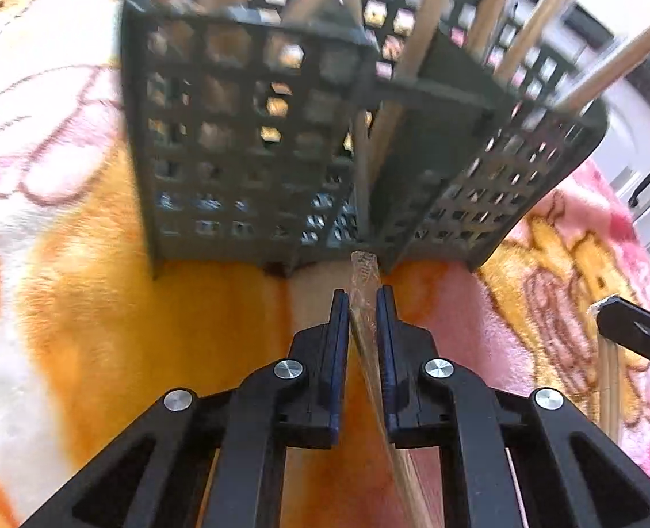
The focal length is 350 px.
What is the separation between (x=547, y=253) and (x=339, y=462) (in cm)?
20.6

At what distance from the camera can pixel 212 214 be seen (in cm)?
12.1

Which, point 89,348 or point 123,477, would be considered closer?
point 123,477

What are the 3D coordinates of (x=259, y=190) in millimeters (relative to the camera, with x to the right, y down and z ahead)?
(-22, -24, 115)

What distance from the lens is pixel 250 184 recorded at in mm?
111

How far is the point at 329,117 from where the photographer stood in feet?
0.30

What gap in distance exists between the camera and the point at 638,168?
438 millimetres

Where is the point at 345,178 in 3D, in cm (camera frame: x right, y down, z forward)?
(0.7, -2.9, 11.7)

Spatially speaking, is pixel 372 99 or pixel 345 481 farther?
pixel 345 481

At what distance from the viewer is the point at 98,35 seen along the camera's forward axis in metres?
0.21

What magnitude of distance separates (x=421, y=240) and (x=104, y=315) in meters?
0.14

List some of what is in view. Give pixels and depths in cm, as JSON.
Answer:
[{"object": "grey slotted utensil basket", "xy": [252, 151], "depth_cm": 9.9}]

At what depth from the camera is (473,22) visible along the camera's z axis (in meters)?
0.13

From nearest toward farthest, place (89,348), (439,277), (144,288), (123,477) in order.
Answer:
(123,477), (89,348), (144,288), (439,277)

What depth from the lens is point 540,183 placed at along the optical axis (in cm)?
13.8

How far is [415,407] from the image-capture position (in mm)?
71

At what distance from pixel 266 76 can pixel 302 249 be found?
83 millimetres

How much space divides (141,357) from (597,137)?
8.06 inches
